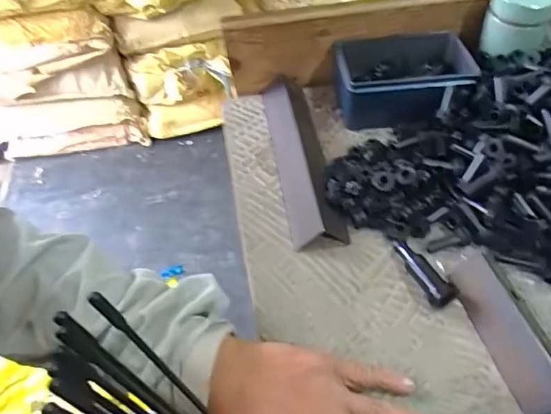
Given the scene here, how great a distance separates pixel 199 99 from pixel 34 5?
0.611 m

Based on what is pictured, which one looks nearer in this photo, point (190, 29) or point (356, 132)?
point (356, 132)

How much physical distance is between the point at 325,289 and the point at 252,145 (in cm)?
20.2

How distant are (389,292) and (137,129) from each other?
1656 mm

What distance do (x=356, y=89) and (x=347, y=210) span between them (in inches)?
5.69

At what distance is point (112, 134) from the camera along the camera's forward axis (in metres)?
1.878

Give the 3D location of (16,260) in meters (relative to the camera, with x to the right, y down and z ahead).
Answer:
(-0.175, 0.035, 0.341)

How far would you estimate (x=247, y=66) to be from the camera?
568 mm

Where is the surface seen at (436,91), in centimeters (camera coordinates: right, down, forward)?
(16.9, -12.1, 48.8)

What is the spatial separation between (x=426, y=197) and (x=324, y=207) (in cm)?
9.5

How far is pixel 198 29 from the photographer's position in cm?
180.6

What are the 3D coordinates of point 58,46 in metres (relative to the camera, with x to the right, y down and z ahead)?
(-0.719, -0.537, 1.603)

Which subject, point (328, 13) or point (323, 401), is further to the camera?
point (328, 13)

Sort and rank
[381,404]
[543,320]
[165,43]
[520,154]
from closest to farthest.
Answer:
1. [381,404]
2. [543,320]
3. [520,154]
4. [165,43]

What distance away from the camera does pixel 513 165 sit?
0.418 meters

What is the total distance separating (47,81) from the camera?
1.685m

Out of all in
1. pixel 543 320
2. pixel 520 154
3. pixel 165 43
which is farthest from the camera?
pixel 165 43

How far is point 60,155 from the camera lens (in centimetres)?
188.8

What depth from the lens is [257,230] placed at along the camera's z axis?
44.5 cm

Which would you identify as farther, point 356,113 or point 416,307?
point 356,113

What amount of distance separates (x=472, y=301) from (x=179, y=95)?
1.568 metres

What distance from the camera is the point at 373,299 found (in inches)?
15.41

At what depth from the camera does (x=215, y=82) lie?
176.5 centimetres
